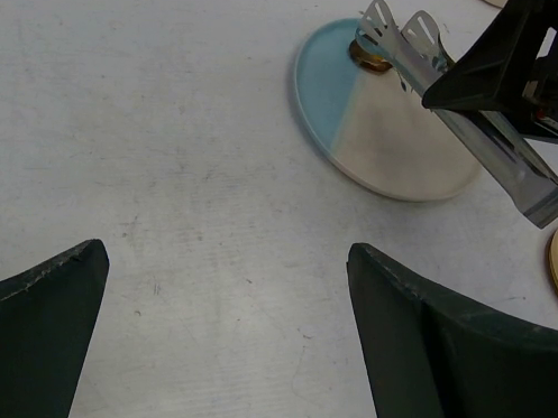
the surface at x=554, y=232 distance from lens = 44.8 cm.
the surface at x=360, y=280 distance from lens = 13.6 cm.
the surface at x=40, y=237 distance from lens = 28.2 cm.
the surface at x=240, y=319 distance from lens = 30.7 cm.
